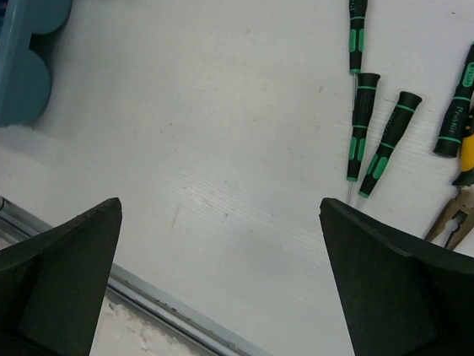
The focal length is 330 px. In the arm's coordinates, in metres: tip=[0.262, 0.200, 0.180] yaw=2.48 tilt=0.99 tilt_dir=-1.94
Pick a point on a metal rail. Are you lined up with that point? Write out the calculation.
Metal rail: at (160, 301)
Spot straight below the gripper: (298, 194)
Gap right in the picture ≈ -0.161 m
Gap up in the picture ≈ -0.124 m
Picture right, in the arm's axes = (cos(yaw), sin(yaw)) = (cos(2.48), sin(2.48)) = (-0.789, 0.614)
Picture up, in the arm's axes = (-sin(yaw), cos(yaw)) = (-0.614, -0.789)
Move = gap right · picture right + gap up · picture up = -0.161 · (-0.789, 0.614) + (-0.124) · (-0.614, -0.789) = (0.203, -0.001) m
Target = tip + move = (0.262, 0.200) + (0.203, -0.001) = (0.465, 0.199) m
Distance to move = √(0.203² + (-0.001)²) = 0.203 m
Lined up (within 0.02 m)? 0.203 ≥ 0.02, so no
